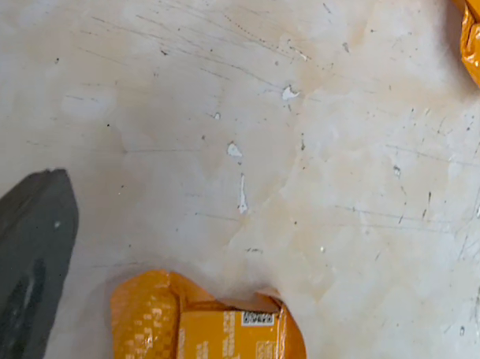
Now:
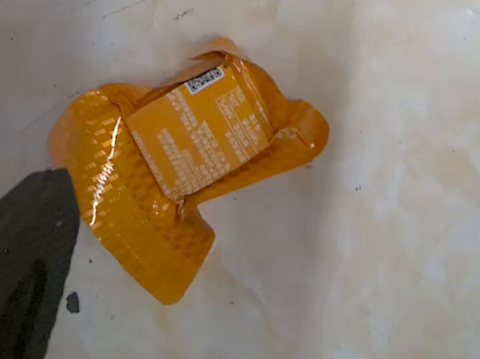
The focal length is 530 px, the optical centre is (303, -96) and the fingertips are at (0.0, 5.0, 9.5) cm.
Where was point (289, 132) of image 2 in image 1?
out of view
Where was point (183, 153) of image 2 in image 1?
out of view
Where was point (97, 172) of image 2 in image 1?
[139, 343]
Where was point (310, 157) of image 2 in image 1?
out of view
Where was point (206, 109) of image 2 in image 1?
[246, 346]
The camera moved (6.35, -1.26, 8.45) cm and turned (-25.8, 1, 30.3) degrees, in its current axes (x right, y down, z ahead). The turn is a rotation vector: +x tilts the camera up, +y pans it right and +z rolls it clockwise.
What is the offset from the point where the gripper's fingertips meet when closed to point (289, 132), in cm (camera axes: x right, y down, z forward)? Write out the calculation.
Match in image 1: out of view, so can't triangulate
Estimated depth ≈ 17.3 cm
Right of the camera ≈ -0.5 cm
Down from the camera ≈ 7.0 cm
From the fingertips = (right, down, depth) - fingertips = (-0.5, 7.0, 17.3) - (0.0, 5.0, 9.5) = (-0.5, 2.0, 7.8) cm
Between the fingers? no
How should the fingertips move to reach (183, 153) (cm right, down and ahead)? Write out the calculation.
Match in image 1: out of view, so can't triangulate
Estimated depth ≈ 17.4 cm
Right of the camera ≈ -4.0 cm
Down from the camera ≈ 7.7 cm
From the fingertips = (right, down, depth) - fingertips = (-4.0, 7.7, 17.4) - (0.0, 5.0, 9.5) = (-4.0, 2.7, 7.9) cm
Between the fingers? no
